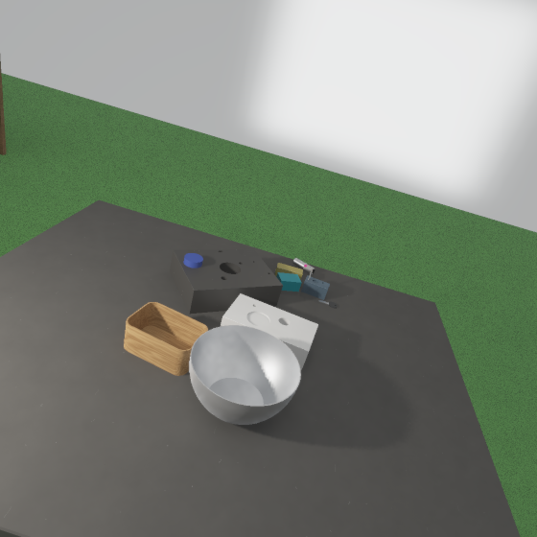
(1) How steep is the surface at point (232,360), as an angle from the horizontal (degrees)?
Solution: about 55 deg
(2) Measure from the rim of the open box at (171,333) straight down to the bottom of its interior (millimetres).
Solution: about 55 millimeters
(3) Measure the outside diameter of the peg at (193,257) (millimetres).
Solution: about 41 millimeters
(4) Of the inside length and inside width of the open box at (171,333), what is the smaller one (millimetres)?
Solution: about 82 millimeters
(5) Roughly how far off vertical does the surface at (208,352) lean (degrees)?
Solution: about 22 deg
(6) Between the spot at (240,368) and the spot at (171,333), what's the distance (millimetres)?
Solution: about 156 millimeters
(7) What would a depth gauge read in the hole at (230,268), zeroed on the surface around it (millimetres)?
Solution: about 26 millimeters
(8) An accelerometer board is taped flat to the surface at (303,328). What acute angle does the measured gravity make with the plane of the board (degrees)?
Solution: about 90 deg
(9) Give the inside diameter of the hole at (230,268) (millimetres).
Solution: about 50 millimeters
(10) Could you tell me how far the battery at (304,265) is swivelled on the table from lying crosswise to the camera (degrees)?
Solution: about 38 deg
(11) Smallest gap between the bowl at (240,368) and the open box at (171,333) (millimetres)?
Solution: about 13 millimeters
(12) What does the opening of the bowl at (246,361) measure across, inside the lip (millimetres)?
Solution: about 175 millimeters
